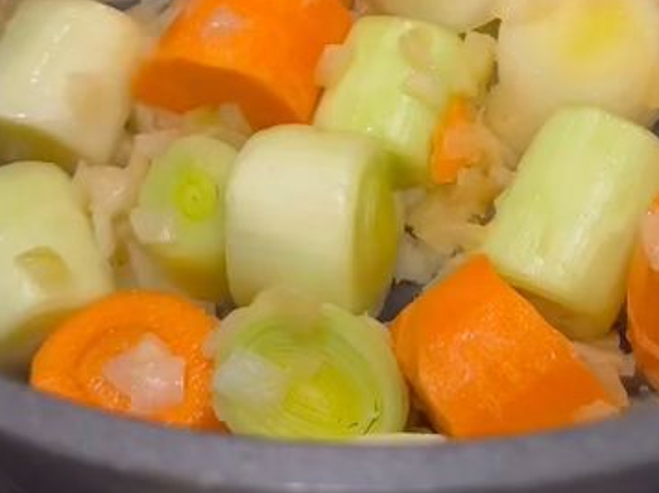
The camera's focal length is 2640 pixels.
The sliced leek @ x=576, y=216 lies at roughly 38 centimetres from the camera.
